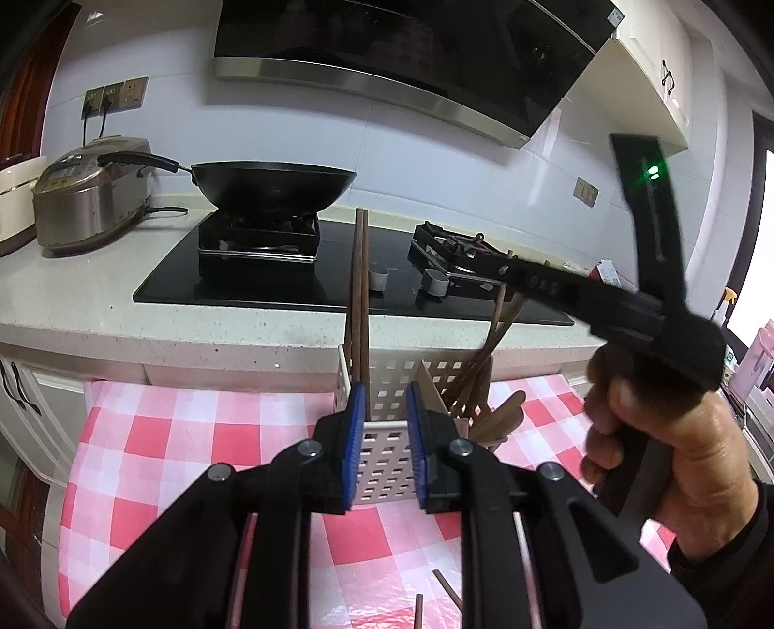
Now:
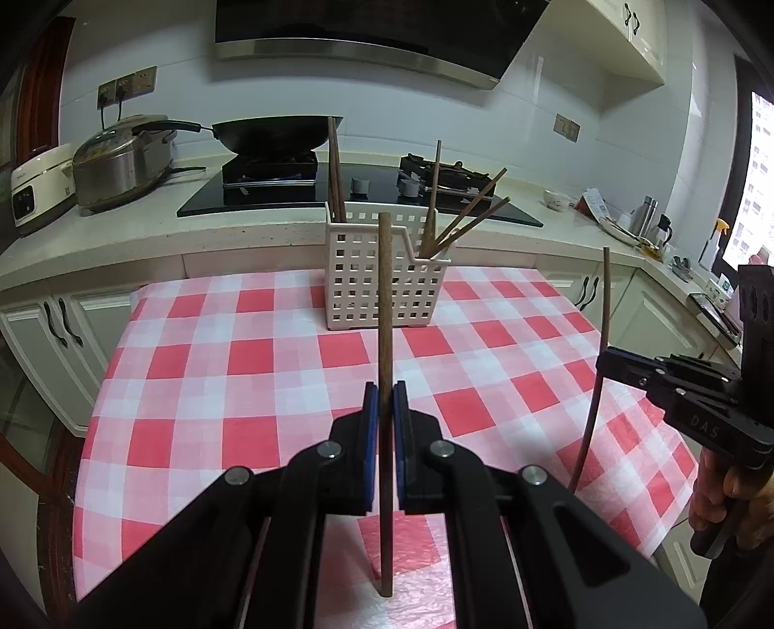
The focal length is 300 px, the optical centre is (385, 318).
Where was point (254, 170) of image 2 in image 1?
[237, 236]
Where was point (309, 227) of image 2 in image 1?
[307, 352]
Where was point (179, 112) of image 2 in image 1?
[164, 138]
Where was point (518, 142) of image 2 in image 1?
[536, 207]
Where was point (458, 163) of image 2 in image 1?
[479, 236]
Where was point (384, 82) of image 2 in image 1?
[402, 129]
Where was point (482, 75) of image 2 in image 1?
[508, 129]
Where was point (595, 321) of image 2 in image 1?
hidden
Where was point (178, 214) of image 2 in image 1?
[135, 299]
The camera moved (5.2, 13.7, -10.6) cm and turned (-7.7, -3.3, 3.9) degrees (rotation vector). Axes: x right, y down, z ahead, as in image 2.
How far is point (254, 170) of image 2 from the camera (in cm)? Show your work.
Match in image 1: (237, 236)
Lens distortion: too large to triangulate
Depth ≈ 53.7 cm
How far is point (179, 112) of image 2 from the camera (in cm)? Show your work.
Match in image 1: (164, 138)
Lens distortion: too large to triangulate
Depth ≈ 60.8 cm
